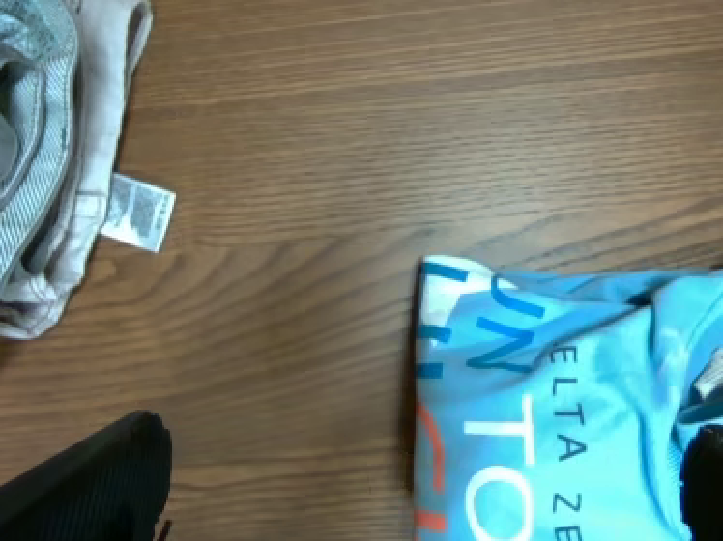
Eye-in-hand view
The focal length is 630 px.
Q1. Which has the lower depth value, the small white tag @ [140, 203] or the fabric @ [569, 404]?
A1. the fabric

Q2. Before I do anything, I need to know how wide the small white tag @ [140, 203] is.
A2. 3.6cm

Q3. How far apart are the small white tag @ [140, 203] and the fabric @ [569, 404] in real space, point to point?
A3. 26.4cm

